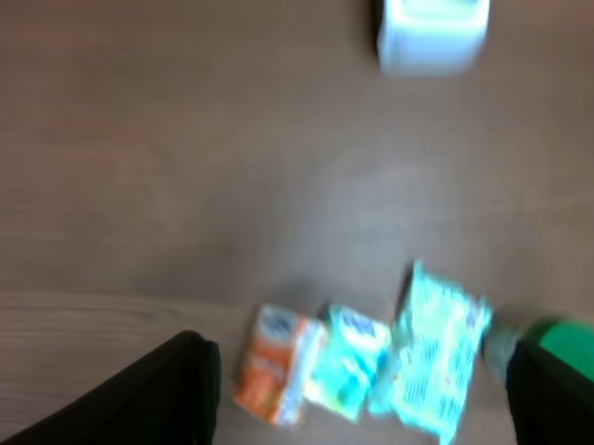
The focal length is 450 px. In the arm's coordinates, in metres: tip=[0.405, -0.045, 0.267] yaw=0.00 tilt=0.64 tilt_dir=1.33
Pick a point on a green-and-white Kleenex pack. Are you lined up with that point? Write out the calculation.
Green-and-white Kleenex pack: pixel (358, 336)
Going straight down, the gripper lands at: (301, 294)
Gap right in the image ≈ 0.043 m
Gap up in the image ≈ -0.030 m
Image right, in the arm's axes = (cos(yaw), sin(yaw)) = (cos(0.00), sin(0.00)) = (1.000, 0.000)
Image up, in the arm's axes = (-sin(yaw), cos(yaw)) = (0.000, 1.000)
Move = gap right * image right + gap up * image up = 0.043 * (1.000, 0.000) + (-0.030) * (0.000, 1.000) = (0.043, -0.030) m
Target = tip + move = (0.405, -0.045) + (0.043, -0.030) = (0.448, -0.075) m
Length of the move = sqrt(0.043^2 + (-0.030)^2) = 0.052 m
Lined up (within 0.02 m)? 0.052 >= 0.02, so no
